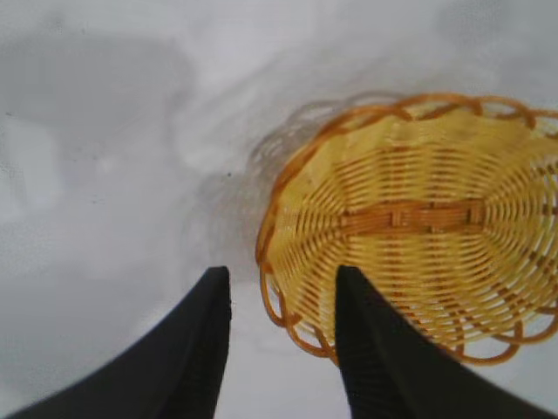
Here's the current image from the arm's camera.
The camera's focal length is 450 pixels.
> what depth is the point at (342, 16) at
about 21.8 cm
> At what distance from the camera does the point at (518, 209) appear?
about 21.2 cm
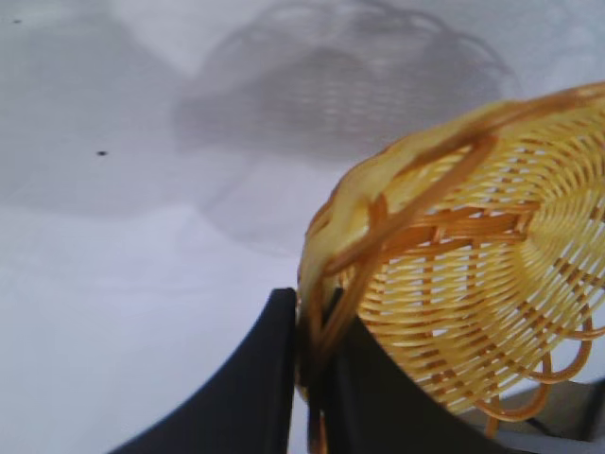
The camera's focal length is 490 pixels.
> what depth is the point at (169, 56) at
about 20.4 cm
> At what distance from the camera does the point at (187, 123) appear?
about 21.8 cm
